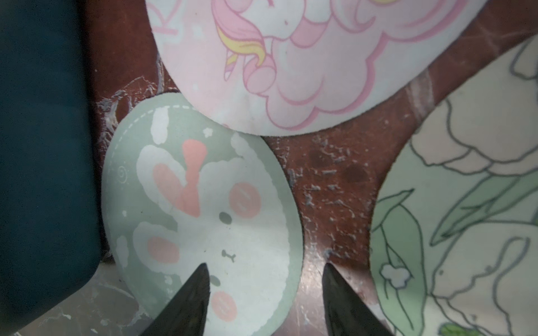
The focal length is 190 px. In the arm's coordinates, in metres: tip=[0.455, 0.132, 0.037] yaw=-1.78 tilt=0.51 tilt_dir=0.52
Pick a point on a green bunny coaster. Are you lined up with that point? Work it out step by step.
Green bunny coaster: pixel (203, 203)
Where the gripper would land: (276, 253)
Error right in the image ≈ -0.052 m
Error up in the image ≈ 0.023 m
Image right, in the arm's axes = (cos(yaw), sin(yaw)) = (cos(-1.78), sin(-1.78)) = (-0.208, -0.978)
Image up, in the arm's axes = (-sin(yaw), cos(yaw)) = (0.978, -0.208)
Move = error right × image right + error up × image up = -0.052 × (-0.208, -0.978) + 0.023 × (0.978, -0.208) = (0.033, 0.046) m
Target = tip + move = (0.455, 0.132) + (0.033, 0.046) = (0.488, 0.178) m
Length of the move = √(0.033² + 0.046²) = 0.057 m
Lined up (within 0.02 m)? 0.057 ≥ 0.02, so no
